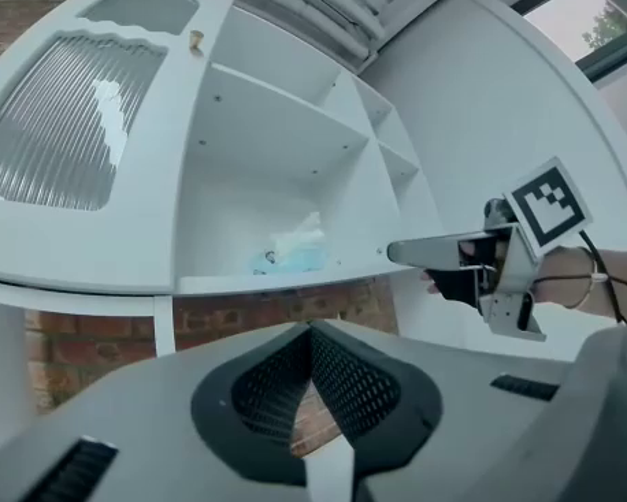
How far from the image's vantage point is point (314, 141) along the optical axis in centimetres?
43.7

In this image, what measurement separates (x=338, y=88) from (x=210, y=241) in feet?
1.950

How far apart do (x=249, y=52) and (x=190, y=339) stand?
2.462 feet

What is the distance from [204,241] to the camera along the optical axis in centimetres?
40.4

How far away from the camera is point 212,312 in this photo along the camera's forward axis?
17.56 inches

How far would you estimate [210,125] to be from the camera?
33.4 cm

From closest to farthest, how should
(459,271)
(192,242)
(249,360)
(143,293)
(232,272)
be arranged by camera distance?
(249,360) → (143,293) → (459,271) → (192,242) → (232,272)

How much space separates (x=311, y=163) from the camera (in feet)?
1.724

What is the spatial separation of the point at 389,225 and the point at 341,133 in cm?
23.6

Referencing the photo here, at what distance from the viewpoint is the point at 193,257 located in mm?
386

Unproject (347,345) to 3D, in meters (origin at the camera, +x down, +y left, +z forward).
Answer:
(0.040, -0.014, 0.084)

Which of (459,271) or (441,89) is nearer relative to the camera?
(459,271)

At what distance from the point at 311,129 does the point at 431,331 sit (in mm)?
714

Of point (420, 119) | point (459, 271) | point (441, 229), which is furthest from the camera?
point (420, 119)

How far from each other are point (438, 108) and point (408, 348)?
1.235m

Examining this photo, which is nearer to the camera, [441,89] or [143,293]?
[143,293]

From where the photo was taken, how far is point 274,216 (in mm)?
525

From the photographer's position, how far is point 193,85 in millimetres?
181

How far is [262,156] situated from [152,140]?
1.124ft

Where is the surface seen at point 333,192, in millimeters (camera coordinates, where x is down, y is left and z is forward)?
(-164, -56, 560)

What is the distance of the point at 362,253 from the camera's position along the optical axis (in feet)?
1.603

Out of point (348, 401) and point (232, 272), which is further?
point (232, 272)

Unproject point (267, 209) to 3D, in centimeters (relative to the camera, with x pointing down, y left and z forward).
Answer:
(-10.4, 11.8, 51.6)
